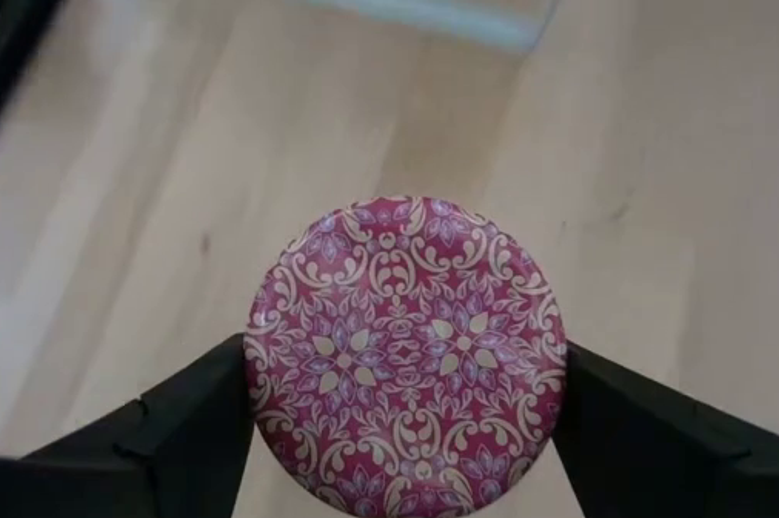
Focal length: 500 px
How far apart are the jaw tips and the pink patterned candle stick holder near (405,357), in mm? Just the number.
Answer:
17
